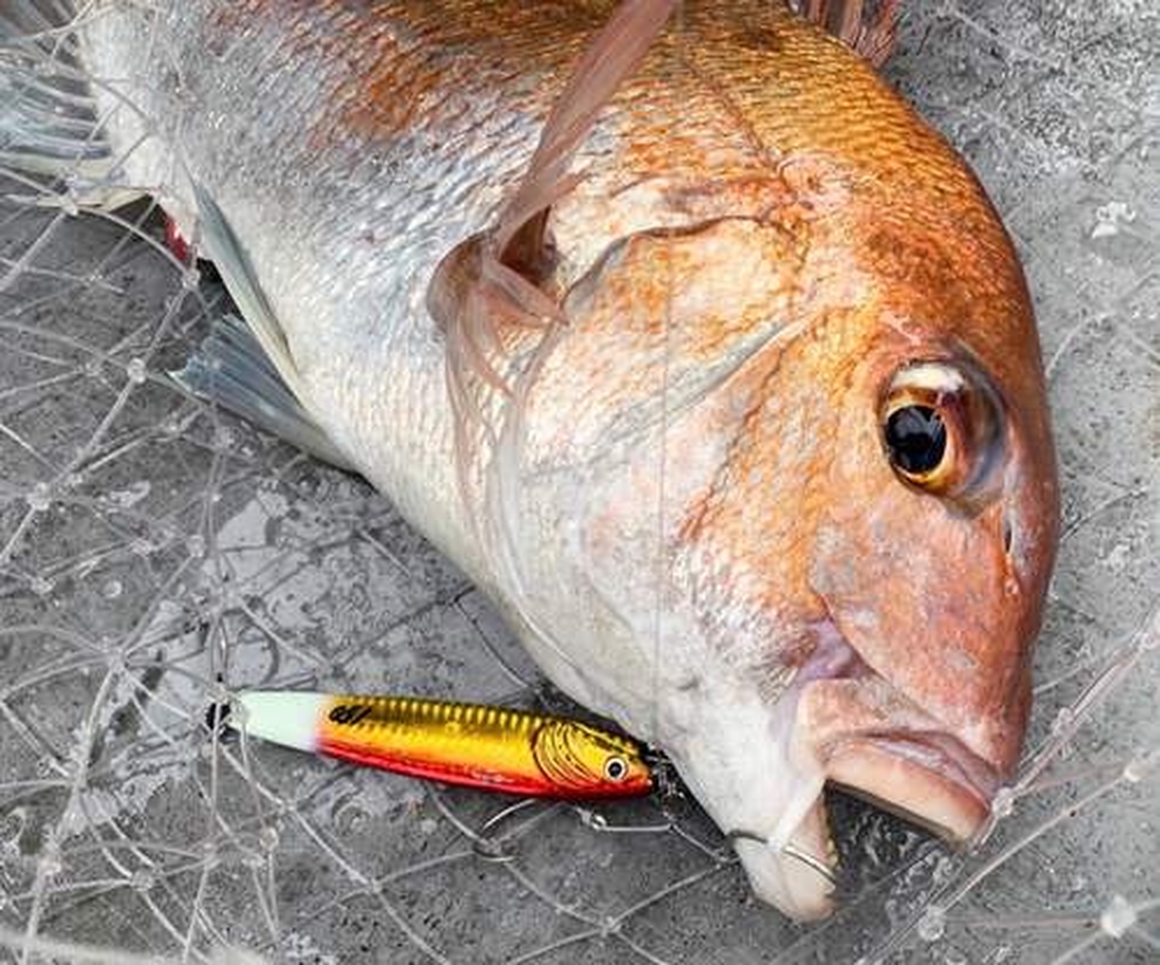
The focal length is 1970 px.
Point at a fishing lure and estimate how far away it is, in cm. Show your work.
Position in the image: (455, 743)
Endpoints: (233, 710), (650, 771)
Size in pixels = sqrt((650 - 233)**2 + (771 - 710)**2) = 421 px
Physical size ~ 10.5 cm
Depth = focal length * physical size / size in pixels = 1970 * 10.5 / 421 = 49.1 cm
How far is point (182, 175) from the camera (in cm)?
53.0
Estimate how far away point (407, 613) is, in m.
0.528
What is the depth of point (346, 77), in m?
0.483
